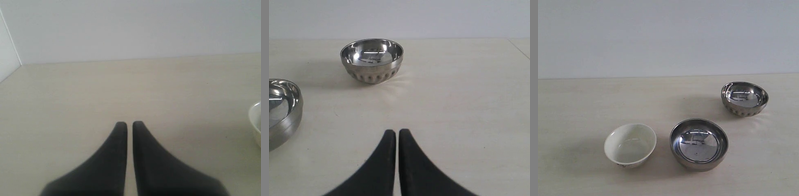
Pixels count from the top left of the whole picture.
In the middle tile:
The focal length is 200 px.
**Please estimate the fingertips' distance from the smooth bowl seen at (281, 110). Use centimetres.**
The Euclidean distance from the gripper fingertips to the smooth bowl seen at (281, 110) is 32.5 cm.

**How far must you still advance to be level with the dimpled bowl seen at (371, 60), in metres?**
Measured along the approach axis, the fingertips are short of the dimpled bowl seen at (371, 60) by 0.359 m.

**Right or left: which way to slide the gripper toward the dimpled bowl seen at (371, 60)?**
The dimpled bowl seen at (371, 60) lies to the gripper's left.

